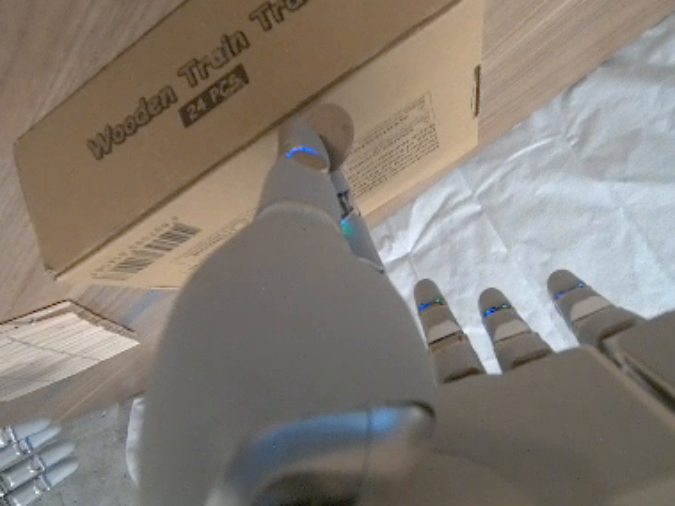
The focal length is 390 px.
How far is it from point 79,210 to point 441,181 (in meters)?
0.427

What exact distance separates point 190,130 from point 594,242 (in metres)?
0.419

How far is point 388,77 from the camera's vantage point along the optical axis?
0.508 ft

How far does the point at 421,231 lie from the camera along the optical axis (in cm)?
52.8

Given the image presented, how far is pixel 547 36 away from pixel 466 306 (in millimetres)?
282

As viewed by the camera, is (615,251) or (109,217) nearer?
(109,217)

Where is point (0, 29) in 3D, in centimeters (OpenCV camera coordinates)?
(-11.9, -7.2, 15.4)

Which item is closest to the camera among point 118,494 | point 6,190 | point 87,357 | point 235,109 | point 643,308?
point 235,109

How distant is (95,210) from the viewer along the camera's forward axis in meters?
0.172

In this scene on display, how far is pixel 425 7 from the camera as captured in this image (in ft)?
0.461

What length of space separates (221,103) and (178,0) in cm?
4.7

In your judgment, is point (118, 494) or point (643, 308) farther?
point (118, 494)

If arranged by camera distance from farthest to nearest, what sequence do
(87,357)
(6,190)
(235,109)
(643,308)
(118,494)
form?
(118,494), (87,357), (643,308), (6,190), (235,109)

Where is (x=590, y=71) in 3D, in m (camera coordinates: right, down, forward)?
(0.278, -0.181, 0.425)

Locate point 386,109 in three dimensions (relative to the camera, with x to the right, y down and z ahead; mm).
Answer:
(22, -56, 173)

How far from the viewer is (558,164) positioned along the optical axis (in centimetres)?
43.5

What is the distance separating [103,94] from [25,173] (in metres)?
0.050

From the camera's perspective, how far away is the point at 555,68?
14.96 inches

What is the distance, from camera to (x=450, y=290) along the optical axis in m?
0.502

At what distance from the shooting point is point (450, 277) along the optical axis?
503mm

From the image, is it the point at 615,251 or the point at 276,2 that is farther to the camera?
the point at 615,251

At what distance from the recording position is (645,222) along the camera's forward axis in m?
0.383

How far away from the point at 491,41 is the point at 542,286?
26.3 centimetres
